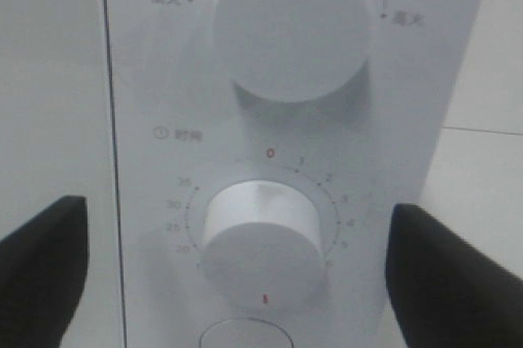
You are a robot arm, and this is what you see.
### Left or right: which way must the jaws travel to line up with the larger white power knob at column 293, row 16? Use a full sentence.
In the photo, the larger white power knob at column 293, row 16 is found to the right of the gripper.

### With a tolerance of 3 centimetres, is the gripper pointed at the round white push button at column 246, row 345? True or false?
false

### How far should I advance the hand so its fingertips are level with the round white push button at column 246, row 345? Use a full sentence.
The forward offset of the round white push button at column 246, row 345 from the gripper's fingertips along the gripper's pointing direction is 4.7 centimetres.

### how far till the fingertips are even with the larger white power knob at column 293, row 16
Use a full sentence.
To be level with the larger white power knob at column 293, row 16, the gripper must still advance 1.1 centimetres.

